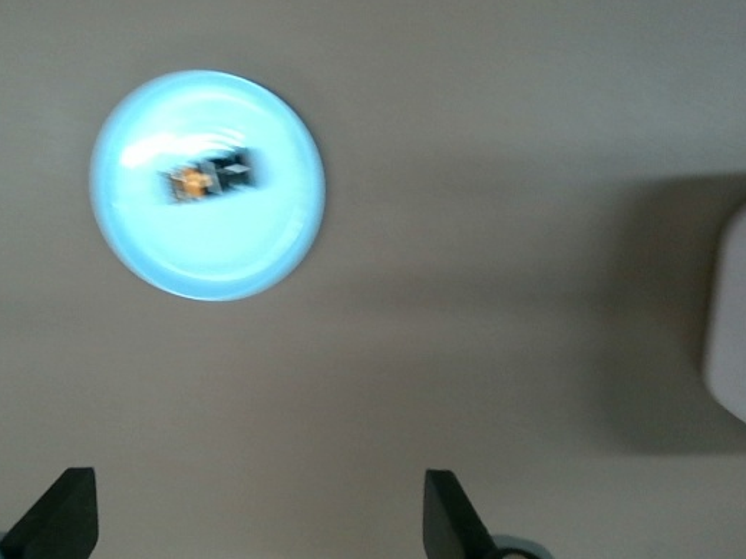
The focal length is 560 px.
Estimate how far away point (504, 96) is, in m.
0.447
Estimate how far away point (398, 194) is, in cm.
46.8
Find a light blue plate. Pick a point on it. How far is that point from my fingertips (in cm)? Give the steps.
Where the fingertips would meet: pixel (260, 500), depth ≈ 16.4 cm
Light blue plate: pixel (225, 247), depth ≈ 47.8 cm
Forward = object depth − fingertip depth = 47.8 − 16.4 = 31.4 cm
Right of the fingertips ≈ -5.0 cm
Down from the fingertips ≈ -9.9 cm
Total distance = √(forward² + right² + down²) = √(31.4² + (-5.0)² + (-9.9)²) = 33.3 cm
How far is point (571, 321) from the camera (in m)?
0.490
